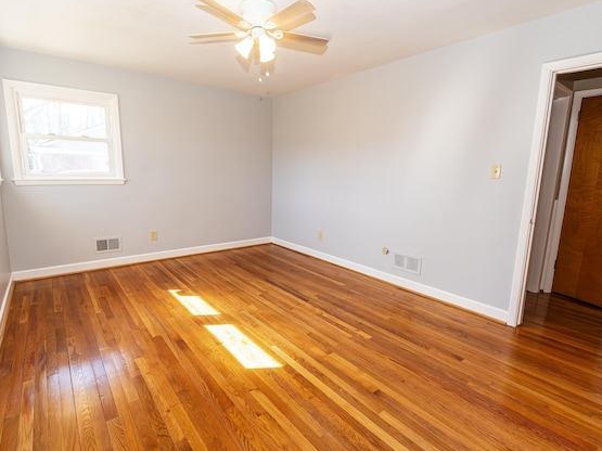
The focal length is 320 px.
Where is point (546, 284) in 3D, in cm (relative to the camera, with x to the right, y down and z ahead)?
(278, 67, 369)

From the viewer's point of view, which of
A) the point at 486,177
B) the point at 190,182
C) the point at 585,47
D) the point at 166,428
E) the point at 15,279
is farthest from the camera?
the point at 190,182

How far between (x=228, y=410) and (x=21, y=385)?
1.27m

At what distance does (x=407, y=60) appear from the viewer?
11.0 feet

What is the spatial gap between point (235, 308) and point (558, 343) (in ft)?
8.70

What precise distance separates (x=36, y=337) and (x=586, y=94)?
5.45 meters

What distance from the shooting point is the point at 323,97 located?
4345 mm

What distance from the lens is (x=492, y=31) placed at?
270cm

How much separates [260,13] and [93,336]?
2.68 m

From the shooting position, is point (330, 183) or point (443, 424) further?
point (330, 183)

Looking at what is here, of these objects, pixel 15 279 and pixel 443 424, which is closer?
pixel 443 424

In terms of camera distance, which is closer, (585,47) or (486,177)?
(585,47)

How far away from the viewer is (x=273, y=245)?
5487mm

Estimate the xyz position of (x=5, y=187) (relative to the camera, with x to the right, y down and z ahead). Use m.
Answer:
(-3.09, -0.40, 3.29)

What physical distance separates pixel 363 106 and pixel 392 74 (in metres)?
0.47

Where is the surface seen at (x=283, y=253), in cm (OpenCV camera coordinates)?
(-28, 43, 501)

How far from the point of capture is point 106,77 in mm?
3734

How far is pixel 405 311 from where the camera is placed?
302 cm

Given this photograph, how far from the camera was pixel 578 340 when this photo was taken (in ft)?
8.45

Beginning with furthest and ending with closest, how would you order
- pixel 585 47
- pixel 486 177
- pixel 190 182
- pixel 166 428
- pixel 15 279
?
1. pixel 190 182
2. pixel 15 279
3. pixel 486 177
4. pixel 585 47
5. pixel 166 428

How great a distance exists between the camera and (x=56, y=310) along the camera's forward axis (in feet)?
9.27

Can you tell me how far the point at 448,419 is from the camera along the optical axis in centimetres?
172

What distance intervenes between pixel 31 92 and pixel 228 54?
215cm
